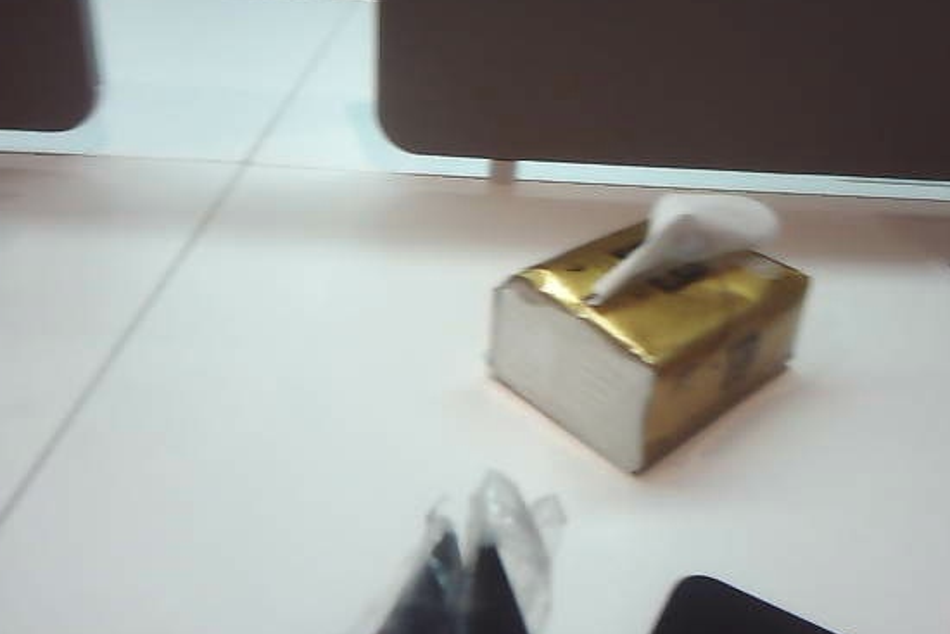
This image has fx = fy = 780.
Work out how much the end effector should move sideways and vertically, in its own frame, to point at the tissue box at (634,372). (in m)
The gripper should go 0.047 m to the right and 0.122 m down.
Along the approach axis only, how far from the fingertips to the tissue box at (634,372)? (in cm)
Roughly 19.7 cm ahead of the tips.
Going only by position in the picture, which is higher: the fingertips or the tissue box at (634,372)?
The tissue box at (634,372) is higher in the picture.
